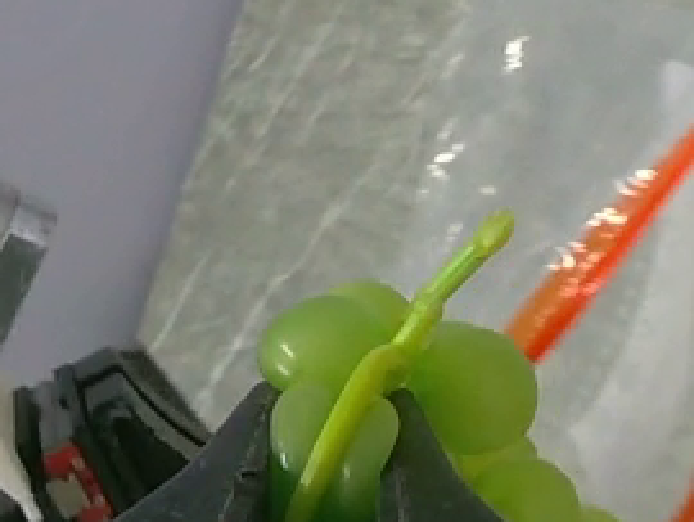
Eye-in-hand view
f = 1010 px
**Question:** For my depth test, please say which of the spot at pixel [240, 356] and the spot at pixel [582, 415] is the farther object.
**Answer:** spot at pixel [240, 356]

**Question:** Does the spot at pixel [420, 222] sit beyond the 37 centimeters mark from the camera?
**Answer:** yes

**Question:** Work out how far the spot at pixel [363, 111] is from the camera's viewpoint. Answer in cm. Digits only.
**Answer:** 58.2

**Question:** Range to the spot at pixel [615, 140] (cm)? Digits only.
**Answer:** 43.3

**Question:** Please determine how far apart the spot at pixel [278, 397] and the spot at pixel [363, 111] are. Answer in cm. Digits only.
**Answer:** 45.9

